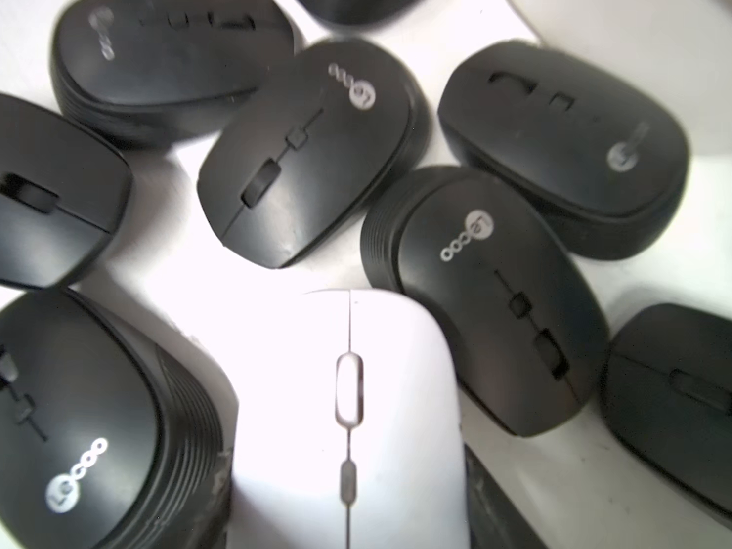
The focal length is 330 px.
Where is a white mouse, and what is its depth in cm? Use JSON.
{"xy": [349, 477], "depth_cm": 7.4}
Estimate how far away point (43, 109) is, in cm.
11.6
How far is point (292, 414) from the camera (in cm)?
7.9
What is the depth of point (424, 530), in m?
0.073
